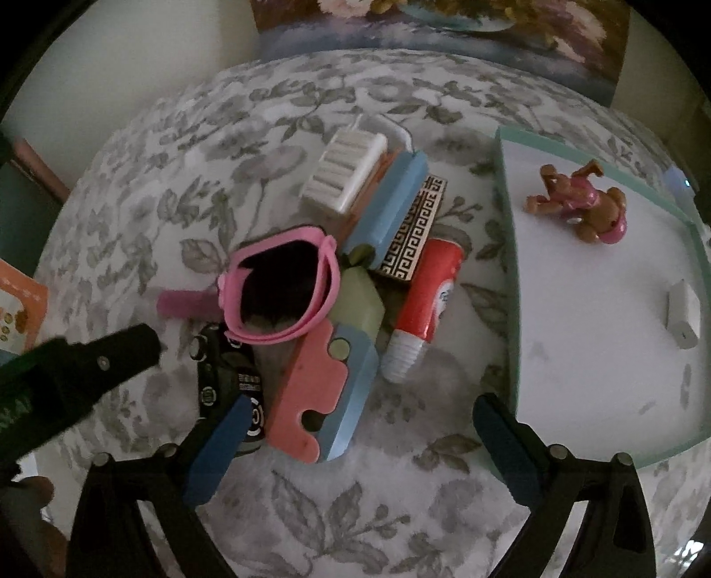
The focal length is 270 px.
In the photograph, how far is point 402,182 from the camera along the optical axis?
123 millimetres

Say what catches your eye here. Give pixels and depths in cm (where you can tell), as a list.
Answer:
- blue bar (387, 205): 12.3 cm
- white brush (341, 171): 12.8 cm
- patterned box (416, 235): 14.4 cm
- green-rimmed white tray (515, 311): 11.9 cm
- small white block (684, 318)
- red tube (422, 307): 12.6 cm

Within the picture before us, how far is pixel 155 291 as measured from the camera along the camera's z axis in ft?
0.568

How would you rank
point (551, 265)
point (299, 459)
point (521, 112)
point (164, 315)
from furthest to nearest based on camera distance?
point (521, 112) > point (164, 315) > point (551, 265) > point (299, 459)

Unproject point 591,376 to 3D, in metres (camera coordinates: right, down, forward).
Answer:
(0.142, 0.039, 0.120)

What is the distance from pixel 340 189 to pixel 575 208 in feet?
0.500

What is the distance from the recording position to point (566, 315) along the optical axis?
133mm

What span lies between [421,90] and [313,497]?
35.4 cm

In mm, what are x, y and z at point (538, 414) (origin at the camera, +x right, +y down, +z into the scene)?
(99, 56, 121)

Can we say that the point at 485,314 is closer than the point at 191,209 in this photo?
Yes

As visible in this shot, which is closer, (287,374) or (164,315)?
(287,374)

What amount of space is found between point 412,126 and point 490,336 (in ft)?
0.589

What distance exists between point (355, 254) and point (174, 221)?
18.2 cm

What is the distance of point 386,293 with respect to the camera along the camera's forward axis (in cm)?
15.2

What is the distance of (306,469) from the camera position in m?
0.128

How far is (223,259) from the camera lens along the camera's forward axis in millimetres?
172

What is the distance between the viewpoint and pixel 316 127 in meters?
0.203

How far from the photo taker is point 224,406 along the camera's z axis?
86 mm
